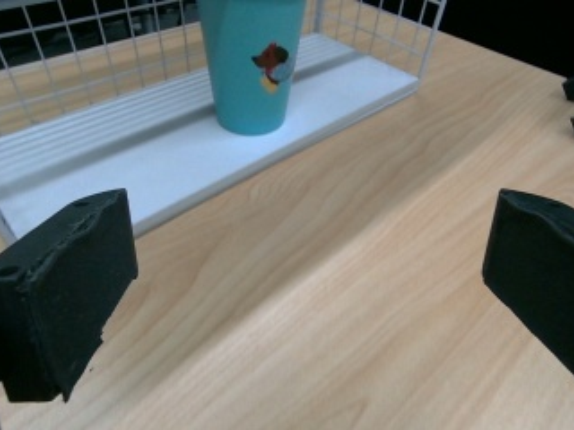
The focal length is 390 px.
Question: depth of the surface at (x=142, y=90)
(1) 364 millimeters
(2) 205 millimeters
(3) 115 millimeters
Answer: (1) 364 millimeters

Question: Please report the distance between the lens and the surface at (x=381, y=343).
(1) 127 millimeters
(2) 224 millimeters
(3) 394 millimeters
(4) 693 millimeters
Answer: (2) 224 millimeters

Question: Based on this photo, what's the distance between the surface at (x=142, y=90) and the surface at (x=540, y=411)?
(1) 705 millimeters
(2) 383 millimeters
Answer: (2) 383 millimeters

